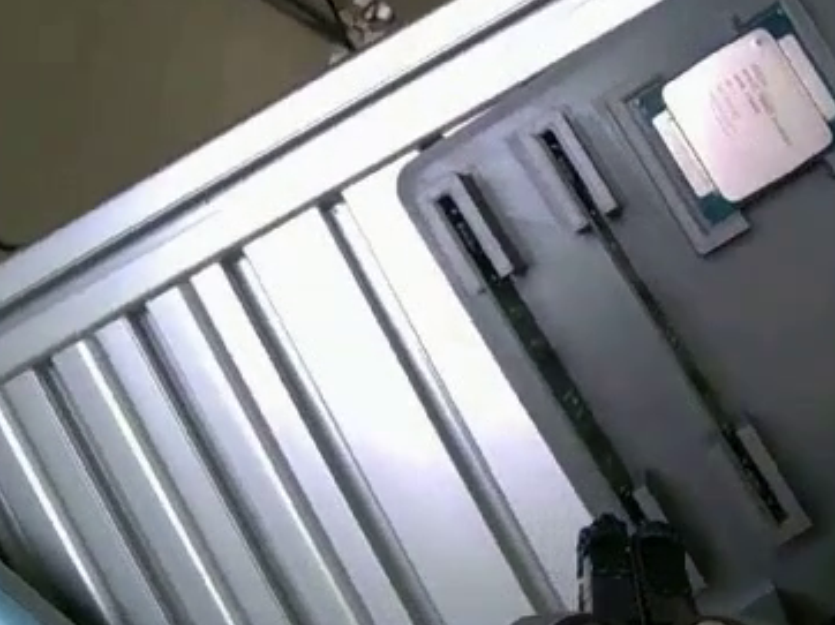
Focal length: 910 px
- Does hugging the right side of the frame give less or more clearance from the ram than hugging the left side? Format: JSON
- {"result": "less"}
- If pixels are streamed from the bottom row upward, does the ram arrive after the silver processor chip @ (x=750, y=118)? Format: JSON
- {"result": "no"}
- Using the usual image convention with the origin at the top-left corner, which has a greater row index: the ram or the silver processor chip @ (x=750, y=118)? Format: JSON
- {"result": "the ram"}
